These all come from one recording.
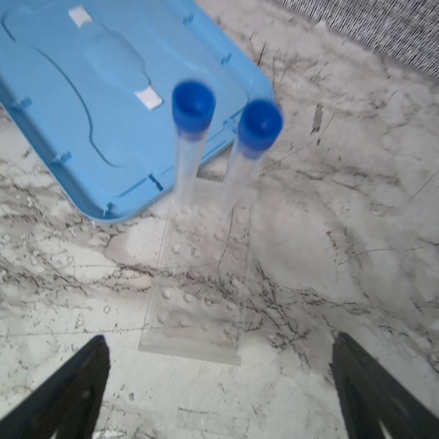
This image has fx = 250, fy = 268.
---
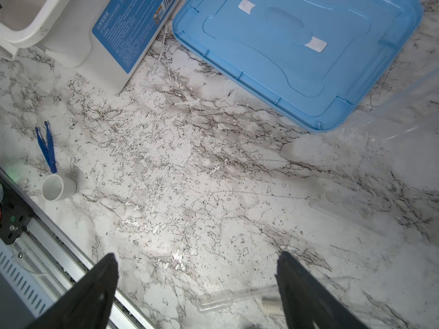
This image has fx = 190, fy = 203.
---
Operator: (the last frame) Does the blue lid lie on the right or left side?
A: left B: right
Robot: B
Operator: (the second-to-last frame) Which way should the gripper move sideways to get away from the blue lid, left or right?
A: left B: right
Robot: B
